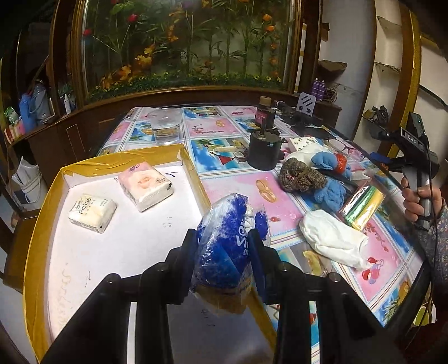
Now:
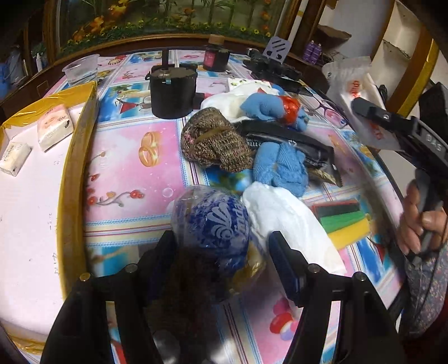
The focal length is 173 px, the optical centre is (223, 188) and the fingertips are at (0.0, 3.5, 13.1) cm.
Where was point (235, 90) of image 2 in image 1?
[303, 149]
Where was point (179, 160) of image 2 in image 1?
[287, 196]
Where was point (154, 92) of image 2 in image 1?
[253, 151]
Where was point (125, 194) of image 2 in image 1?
[267, 220]
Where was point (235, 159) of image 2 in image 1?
[321, 181]
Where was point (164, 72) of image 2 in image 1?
[262, 136]
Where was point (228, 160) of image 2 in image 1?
[318, 182]
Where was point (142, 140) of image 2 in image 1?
[256, 185]
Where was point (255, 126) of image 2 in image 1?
[321, 171]
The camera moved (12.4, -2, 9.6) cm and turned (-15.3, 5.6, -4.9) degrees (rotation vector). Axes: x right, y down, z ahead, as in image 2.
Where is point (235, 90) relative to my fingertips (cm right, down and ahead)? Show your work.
In image 1: (303, 149)
Lens distortion: too large to triangulate
Estimated depth ~ 21.9 cm
Right of the camera ~ 1.8 cm
Down from the camera ~ -14.1 cm
Offset = (right, down, depth) - fingertips = (1.8, -14.1, 21.9) - (0.0, 3.5, 13.1) = (1.8, -17.6, 8.8) cm
Between the fingers? no
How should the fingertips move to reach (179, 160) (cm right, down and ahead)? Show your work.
In image 1: (287, 196)
Lens distortion: too large to triangulate
Estimated depth ~ 16.8 cm
Right of the camera ~ -4.4 cm
Down from the camera ~ -2.8 cm
Offset = (right, down, depth) - fingertips = (-4.4, -2.8, 16.8) - (0.0, 3.5, 13.1) = (-4.4, -6.3, 3.7) cm
Between the fingers? no
